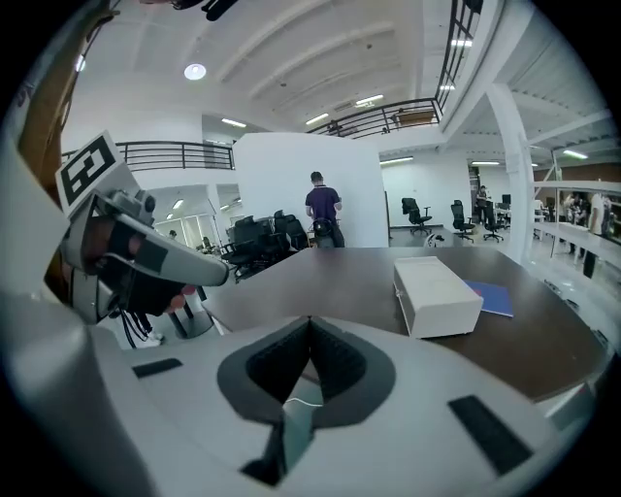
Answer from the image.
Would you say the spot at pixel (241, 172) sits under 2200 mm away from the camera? Nope
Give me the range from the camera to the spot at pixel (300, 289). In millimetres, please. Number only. 522
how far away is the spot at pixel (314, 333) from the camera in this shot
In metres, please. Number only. 0.095
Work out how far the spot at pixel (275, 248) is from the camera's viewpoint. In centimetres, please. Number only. 295.4
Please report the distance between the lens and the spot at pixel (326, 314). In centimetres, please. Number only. 36.2
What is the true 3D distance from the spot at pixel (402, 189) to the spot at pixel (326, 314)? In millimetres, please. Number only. 5263
